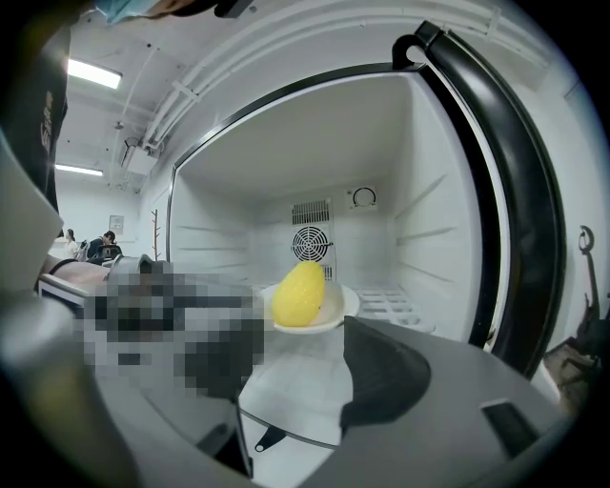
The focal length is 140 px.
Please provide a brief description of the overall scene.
A gripper is positioned in front of an open, white-lined refrigerator, with a yellow, fruit-like object in a white bowl between its jaws. The surrounding room has white walls, exposed pipes and ceiling lights, and people are visible in the background on the left.
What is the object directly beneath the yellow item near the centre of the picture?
A white bowl
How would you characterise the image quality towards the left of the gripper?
Part of the area on the left is heavily pixelated, which obscures its detail.
Give the 3D distance separating the open fridge at pixel 430,238 and the spot at 282,122. Reply in plain English.
Around 7.9 inches.
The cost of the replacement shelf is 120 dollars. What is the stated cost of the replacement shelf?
120 dollars
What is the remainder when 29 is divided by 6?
The remainder is 5.
